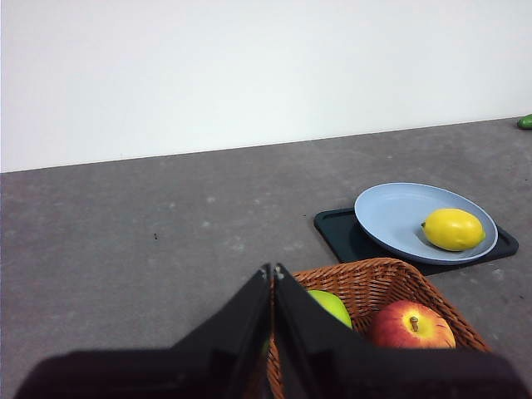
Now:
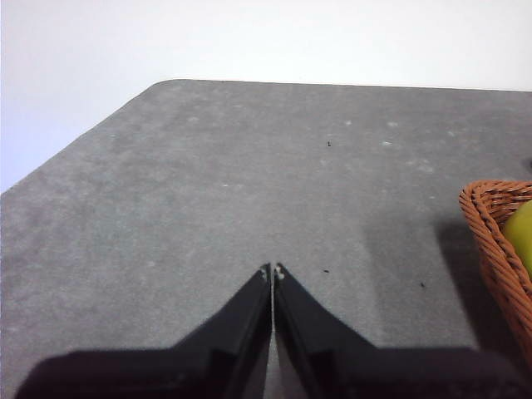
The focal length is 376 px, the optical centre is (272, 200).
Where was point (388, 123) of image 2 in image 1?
[207, 199]
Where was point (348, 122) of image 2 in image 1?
[172, 204]
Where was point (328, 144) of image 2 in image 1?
[155, 236]
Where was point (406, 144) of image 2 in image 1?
[222, 221]
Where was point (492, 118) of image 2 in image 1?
[288, 176]
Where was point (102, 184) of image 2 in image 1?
out of view
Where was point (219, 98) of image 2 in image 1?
[36, 196]
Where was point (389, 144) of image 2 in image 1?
[208, 224]
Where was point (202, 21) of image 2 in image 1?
[0, 117]
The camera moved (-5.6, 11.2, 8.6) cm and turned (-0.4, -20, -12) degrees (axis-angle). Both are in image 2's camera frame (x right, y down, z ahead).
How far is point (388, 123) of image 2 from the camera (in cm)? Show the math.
Same point in image 1: (207, 199)
Lens distortion: small
Corrected for the turn = (207, 199) rotated by (0.4, 20, 12) degrees = (341, 197)
Parallax in y = 197 - 123 = 74 px
Pixels from centre = 197 - 200 = -3 px
Depth = (focal length · move down - pixels from centre · move ahead) / parallax = (376 · 11.2 - (-3) · 8.6) / 74 = (4211.2 - (-25.8)) / 74 = 4237 / 74 = 57.3 cm
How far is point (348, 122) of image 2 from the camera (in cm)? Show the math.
Same point in image 1: (172, 204)
Lens distortion: small
Corrected for the turn = (172, 204) rotated by (0.4, 20, 12) degrees = (306, 195)
Parallax in y = 195 - 122 = 73 px
Pixels from centre = 195 - 200 = -5 px
Depth = (focal length · move down - pixels from centre · move ahead) / parallax = (376 · 11.2 - (-5) · 8.6) / 73 = (4211.2 - (-43)) / 73 = 4254.2 / 73 = 58.3 cm
